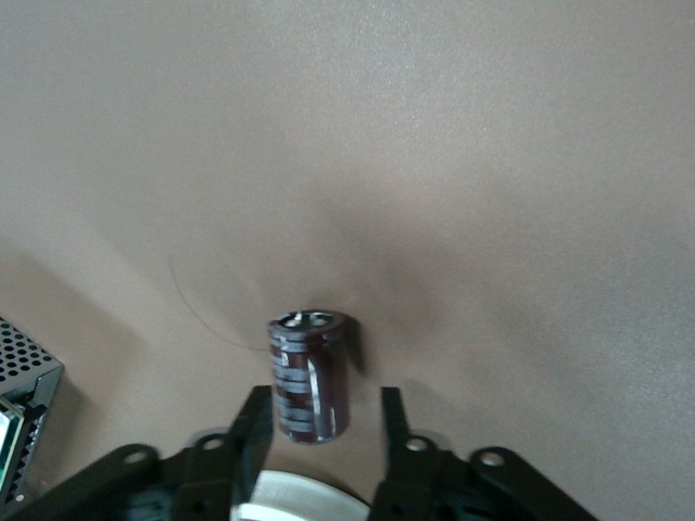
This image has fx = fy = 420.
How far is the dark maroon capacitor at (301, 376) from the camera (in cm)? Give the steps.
Actual span: about 2.6 cm
Opposite edges: (273, 377), (346, 376)
Span in pixels = sqrt((346 - 273)^2 + (377 - 376)^2) = 73 px
Distance = focal length * actual span / span in pixels = 420 * 2.6 / 73 = 15.0 cm
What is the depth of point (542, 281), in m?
0.149
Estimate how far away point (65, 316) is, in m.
0.213
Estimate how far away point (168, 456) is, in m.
0.214
